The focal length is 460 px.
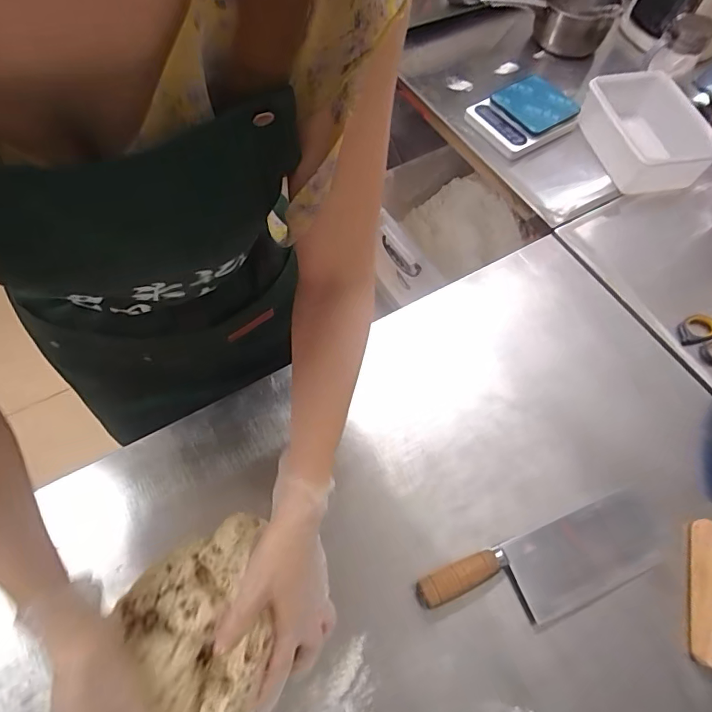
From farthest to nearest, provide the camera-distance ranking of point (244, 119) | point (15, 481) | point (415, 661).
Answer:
1. point (415, 661)
2. point (15, 481)
3. point (244, 119)

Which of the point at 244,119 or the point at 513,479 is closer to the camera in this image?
the point at 244,119

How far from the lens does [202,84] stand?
22.2 cm

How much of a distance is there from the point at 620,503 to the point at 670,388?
20.6 centimetres

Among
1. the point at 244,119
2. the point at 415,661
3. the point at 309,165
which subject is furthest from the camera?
the point at 415,661

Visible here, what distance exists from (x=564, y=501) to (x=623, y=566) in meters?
0.09

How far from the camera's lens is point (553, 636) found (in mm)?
494

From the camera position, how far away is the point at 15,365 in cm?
54.8

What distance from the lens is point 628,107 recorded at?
885 mm

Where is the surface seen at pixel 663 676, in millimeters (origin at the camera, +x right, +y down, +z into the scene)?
(321, 335, 476)

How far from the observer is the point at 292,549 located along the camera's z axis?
39.4cm

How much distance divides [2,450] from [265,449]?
10.50 inches

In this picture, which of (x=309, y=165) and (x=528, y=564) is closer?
(x=309, y=165)

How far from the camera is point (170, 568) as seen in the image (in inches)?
17.26

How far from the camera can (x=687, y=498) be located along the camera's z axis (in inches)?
22.18

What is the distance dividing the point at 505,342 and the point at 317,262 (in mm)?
383

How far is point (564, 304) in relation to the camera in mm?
690

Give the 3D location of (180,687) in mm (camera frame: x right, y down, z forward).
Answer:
(-145, 274, 376)

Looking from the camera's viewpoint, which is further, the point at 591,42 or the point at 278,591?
the point at 591,42

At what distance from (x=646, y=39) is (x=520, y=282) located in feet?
2.40

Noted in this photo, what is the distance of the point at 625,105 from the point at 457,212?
557 millimetres

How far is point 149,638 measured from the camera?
39.4cm

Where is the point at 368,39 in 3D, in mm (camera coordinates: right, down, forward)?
(7, -166, 240)
